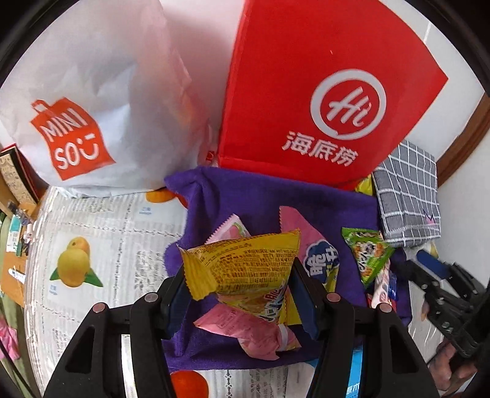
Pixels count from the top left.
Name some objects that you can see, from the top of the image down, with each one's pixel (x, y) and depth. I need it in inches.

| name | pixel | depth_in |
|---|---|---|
| purple towel | [212, 195] | 8.3 |
| pink snack bag | [233, 228] | 7.5 |
| green snack bag | [371, 253] | 8.1 |
| pink snack bag | [319, 259] | 5.7 |
| pink snack bag | [260, 338] | 4.8 |

